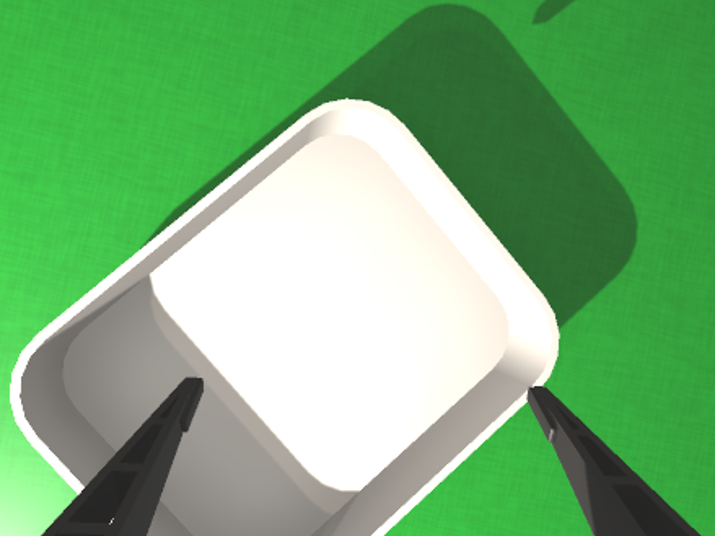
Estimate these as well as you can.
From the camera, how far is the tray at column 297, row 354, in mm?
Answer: 274 millimetres.
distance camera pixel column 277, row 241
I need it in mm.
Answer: 273 millimetres.
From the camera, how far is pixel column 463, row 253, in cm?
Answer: 28.6 centimetres.
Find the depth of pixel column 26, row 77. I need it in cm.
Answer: 25.8 centimetres.
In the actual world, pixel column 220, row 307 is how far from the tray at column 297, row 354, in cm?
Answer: 4.7 centimetres.
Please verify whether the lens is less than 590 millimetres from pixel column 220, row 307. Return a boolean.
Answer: True
